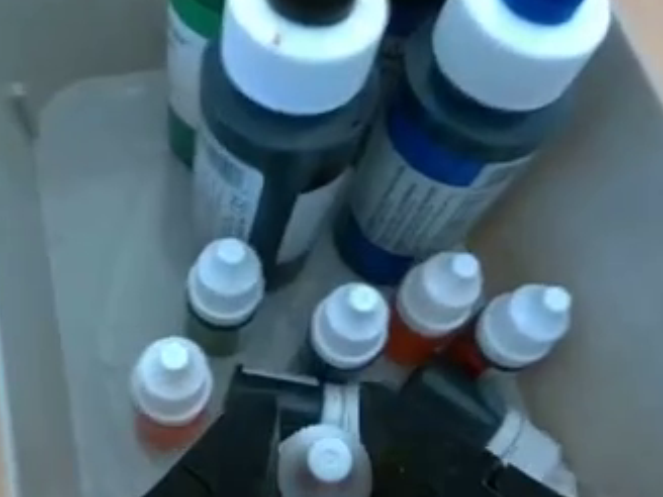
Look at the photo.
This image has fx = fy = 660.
camera range to the small white-capped bottle at (352, 314): 6 in
camera depth of the white cap at (172, 382): 5 in
